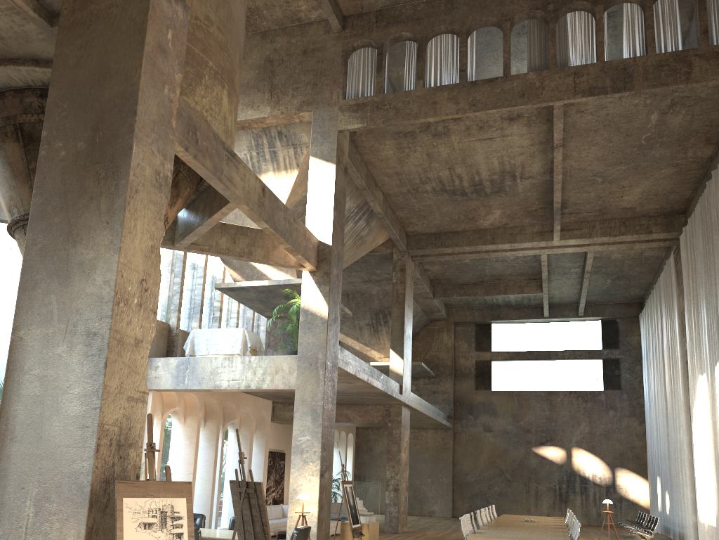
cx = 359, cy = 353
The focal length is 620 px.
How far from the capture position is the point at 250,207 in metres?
9.76

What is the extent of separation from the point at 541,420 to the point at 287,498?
11.8 meters

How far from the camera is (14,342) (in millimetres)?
5611

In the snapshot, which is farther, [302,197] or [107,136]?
[302,197]

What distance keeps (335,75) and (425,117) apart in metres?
2.37

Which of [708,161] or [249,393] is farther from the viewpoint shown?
[249,393]

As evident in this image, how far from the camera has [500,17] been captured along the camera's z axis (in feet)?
40.9

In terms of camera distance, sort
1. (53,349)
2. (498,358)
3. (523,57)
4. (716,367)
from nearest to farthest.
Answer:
(53,349) < (716,367) < (523,57) < (498,358)

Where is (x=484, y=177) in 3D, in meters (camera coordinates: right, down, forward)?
(3.24, -4.56, 16.02)

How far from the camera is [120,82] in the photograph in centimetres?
586

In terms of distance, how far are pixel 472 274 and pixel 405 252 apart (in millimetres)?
4661

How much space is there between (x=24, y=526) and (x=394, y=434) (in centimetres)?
1427

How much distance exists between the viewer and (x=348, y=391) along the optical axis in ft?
54.8

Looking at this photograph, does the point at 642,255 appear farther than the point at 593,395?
No

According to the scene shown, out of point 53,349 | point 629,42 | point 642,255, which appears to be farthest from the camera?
point 642,255

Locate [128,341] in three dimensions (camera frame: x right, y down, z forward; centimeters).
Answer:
(-207, -11, 555)

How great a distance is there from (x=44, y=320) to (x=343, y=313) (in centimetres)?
1230

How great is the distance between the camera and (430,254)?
2042 cm

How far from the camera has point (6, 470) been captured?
211 inches

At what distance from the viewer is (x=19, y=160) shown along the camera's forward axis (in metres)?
8.19

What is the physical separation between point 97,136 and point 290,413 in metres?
14.8

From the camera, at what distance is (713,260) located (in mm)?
14055

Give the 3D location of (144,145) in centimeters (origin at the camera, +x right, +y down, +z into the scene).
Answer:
(-203, -196, 581)
